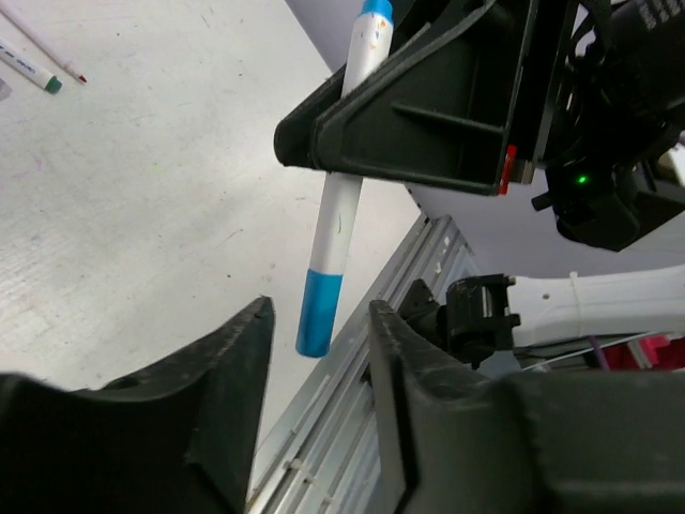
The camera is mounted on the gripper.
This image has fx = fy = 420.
the white pen at [65, 61] approach depth from the jaw tips	26.2 centimetres
approach-axis distance from the jaw tips to the green cap	22.8 centimetres
end effector lateral offset to the white pen at [65, 61]	left 21.9 centimetres
lateral correction for the green cap	left
